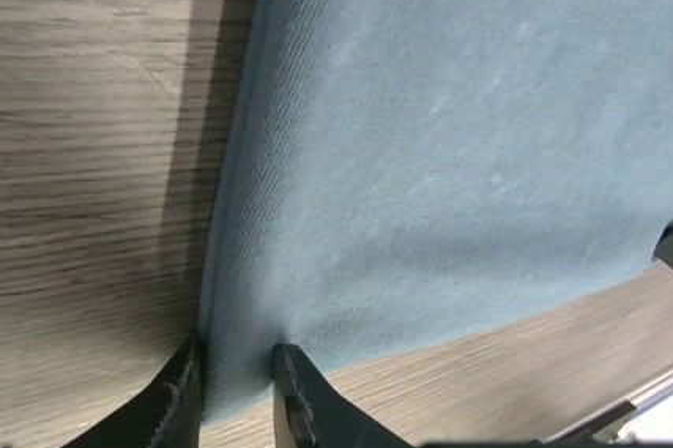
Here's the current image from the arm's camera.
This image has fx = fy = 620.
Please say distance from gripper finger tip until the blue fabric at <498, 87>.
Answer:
Distance is 8.7 cm.
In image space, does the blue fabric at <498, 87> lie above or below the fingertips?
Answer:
In the picture, the blue fabric at <498, 87> is above the fingertips.
